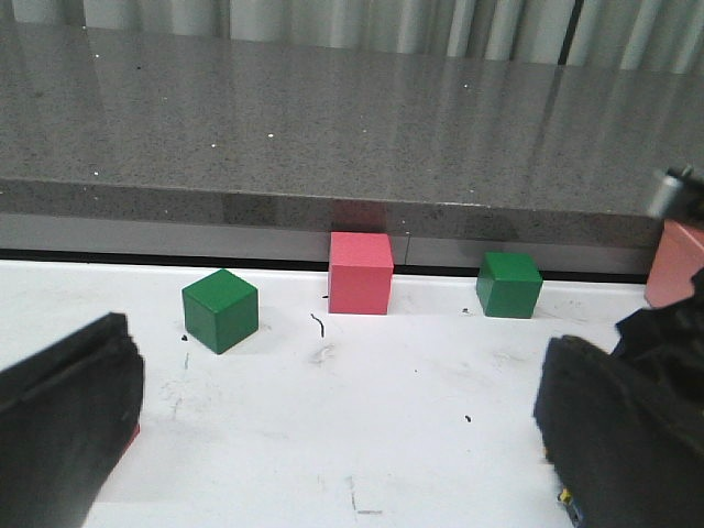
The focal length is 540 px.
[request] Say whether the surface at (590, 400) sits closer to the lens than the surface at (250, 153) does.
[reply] Yes.
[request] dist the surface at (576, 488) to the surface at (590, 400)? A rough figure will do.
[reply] 16 mm.
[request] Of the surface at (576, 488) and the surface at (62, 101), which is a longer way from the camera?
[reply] The surface at (62, 101).
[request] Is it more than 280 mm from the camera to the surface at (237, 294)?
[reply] Yes.
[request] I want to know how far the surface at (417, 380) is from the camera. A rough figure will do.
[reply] 474 mm.
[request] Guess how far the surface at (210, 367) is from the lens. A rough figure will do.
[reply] 467 mm.
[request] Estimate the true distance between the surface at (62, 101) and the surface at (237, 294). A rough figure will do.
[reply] 422 mm.
